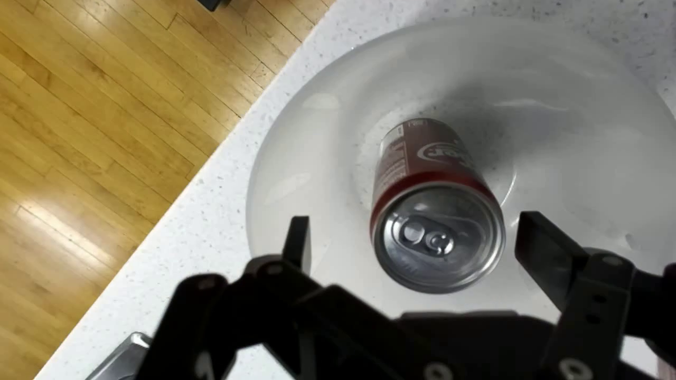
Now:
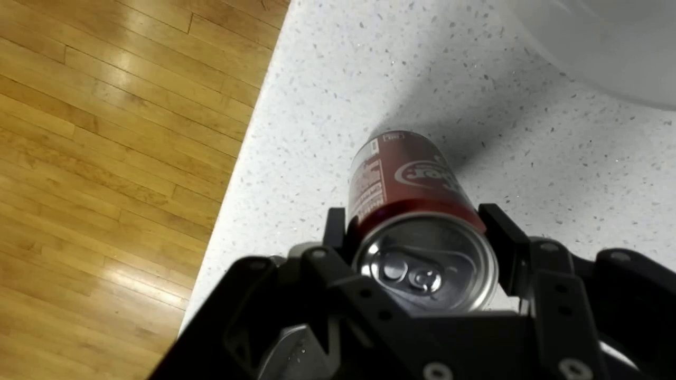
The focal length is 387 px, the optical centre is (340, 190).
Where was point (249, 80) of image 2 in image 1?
[213, 90]
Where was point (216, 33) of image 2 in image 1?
[194, 38]
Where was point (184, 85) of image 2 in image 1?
[149, 73]
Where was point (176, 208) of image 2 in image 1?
[107, 182]
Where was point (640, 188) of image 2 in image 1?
hidden
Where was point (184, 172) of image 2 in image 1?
[126, 152]
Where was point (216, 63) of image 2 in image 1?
[186, 65]
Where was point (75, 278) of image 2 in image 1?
out of view
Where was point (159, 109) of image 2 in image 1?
[118, 87]
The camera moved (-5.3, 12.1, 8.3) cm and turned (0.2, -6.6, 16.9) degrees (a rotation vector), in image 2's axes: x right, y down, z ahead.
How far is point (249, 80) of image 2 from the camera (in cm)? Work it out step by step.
Same point in image 1: (213, 90)
Lens distortion: small
Corrected for the turn = (213, 90) rotated by (-0.2, 6.6, -16.9) degrees = (238, 128)
Disparity in y = 128 - 80 = 48 px
Pixels from centre = 128 - 190 = -62 px
Depth = (focal length × move down - pixels from centre × move ahead) / disparity = (387 × 12.1 - (-62) × 8.3) / 48 = (4682.7 - (-514.6)) / 48 = 5197.3 / 48 = 108.3 cm
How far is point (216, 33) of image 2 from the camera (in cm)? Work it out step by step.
Same point in image 1: (194, 38)
Lens distortion: small
Corrected for the turn = (194, 38) rotated by (-0.2, 6.6, -16.9) degrees = (207, 86)
Disparity in y = 86 - 33 = 53 px
Pixels from centre = 86 - 190 = -104 px
Depth = (focal length × move down - pixels from centre × move ahead) / disparity = (387 × 12.1 - (-104) × 8.3) / 53 = (4682.7 - (-863.2)) / 53 = 5545.9 / 53 = 104.6 cm
